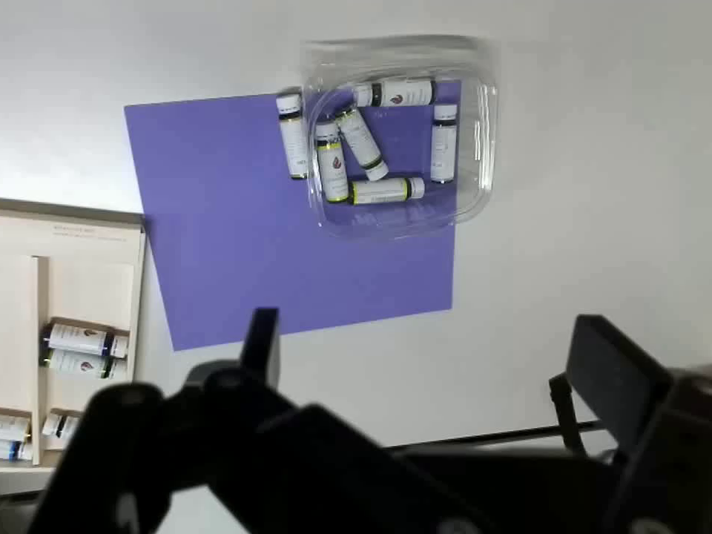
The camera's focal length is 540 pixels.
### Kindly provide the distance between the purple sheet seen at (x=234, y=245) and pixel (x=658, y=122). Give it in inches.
roughly 19.7 inches

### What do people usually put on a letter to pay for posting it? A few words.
a postage stamp

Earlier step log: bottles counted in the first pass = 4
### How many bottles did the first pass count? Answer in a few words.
4 bottles

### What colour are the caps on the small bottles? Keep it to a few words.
white

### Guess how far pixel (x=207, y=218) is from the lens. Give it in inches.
roughly 21.2 inches

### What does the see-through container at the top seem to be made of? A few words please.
clear plastic

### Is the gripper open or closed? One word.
open

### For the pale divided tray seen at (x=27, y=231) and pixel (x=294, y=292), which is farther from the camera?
pixel (x=294, y=292)

